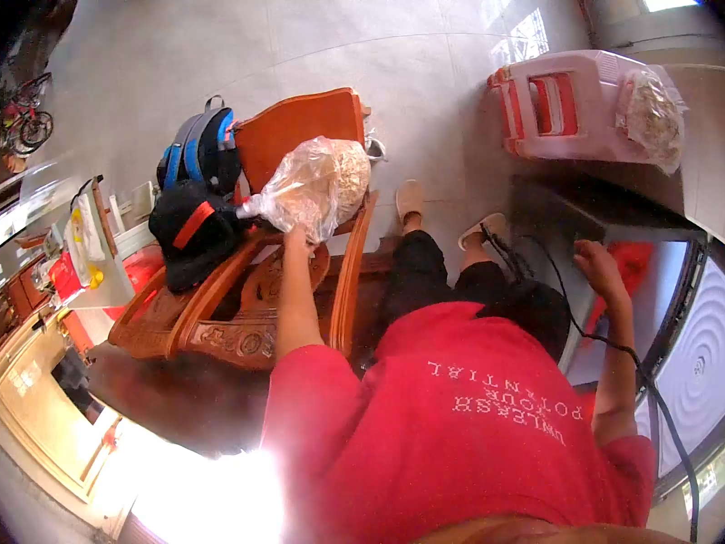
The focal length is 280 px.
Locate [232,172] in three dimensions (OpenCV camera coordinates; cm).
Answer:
(-44.7, -34.2, 84.1)

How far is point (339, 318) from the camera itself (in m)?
0.496

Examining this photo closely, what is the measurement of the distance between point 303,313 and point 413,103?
42.33 inches

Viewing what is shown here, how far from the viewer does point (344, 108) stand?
715 millimetres

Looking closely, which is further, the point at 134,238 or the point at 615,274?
the point at 134,238

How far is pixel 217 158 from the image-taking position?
2.644 feet

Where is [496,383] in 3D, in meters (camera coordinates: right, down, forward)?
(0.130, 0.107, 0.233)

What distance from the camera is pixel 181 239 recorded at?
842 millimetres

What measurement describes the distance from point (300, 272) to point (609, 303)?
55.8cm

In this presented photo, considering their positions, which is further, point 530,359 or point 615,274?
point 615,274

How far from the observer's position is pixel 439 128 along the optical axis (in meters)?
1.092

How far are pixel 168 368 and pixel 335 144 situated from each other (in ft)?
2.365

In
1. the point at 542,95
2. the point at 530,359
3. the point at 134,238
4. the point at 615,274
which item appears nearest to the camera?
the point at 530,359

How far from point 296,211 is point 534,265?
54.7 centimetres

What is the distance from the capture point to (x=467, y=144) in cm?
106.8

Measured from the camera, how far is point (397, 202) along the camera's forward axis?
1257mm

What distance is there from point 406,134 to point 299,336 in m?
1.096

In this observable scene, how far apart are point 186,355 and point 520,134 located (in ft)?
4.020

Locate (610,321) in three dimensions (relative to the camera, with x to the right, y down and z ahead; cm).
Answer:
(42.4, 7.9, 33.2)

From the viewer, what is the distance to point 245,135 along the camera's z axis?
77.2 centimetres

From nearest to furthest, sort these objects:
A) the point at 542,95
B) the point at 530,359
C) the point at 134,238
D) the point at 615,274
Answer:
1. the point at 530,359
2. the point at 615,274
3. the point at 542,95
4. the point at 134,238

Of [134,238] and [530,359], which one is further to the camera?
[134,238]

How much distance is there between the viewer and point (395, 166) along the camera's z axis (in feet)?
4.023
